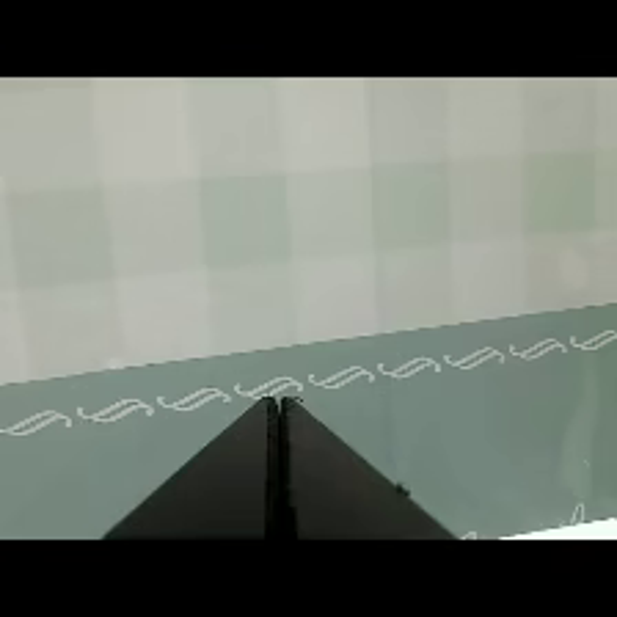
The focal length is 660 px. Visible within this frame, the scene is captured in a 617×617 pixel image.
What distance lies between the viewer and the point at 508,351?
32.9 cm

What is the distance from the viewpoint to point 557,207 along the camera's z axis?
322mm

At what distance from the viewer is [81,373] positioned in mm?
282

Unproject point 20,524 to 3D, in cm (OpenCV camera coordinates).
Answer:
(-11.5, 8.9, 28.5)

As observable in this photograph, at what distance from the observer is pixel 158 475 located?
0.295 m

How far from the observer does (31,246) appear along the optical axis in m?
0.269

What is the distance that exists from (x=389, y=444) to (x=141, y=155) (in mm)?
175

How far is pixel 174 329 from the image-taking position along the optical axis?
288 millimetres

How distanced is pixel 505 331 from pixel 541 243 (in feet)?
0.152

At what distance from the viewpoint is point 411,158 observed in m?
0.300

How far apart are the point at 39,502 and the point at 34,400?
0.045 metres

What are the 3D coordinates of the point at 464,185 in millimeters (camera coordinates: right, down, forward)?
(82, -62, 309)

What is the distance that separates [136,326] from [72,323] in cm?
2.6

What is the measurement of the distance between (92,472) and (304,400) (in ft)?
0.325

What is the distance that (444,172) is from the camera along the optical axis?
305 millimetres

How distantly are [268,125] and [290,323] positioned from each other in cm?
8.7

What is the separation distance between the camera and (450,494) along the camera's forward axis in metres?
0.332

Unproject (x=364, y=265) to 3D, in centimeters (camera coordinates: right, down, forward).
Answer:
(3.6, -2.5, 30.4)
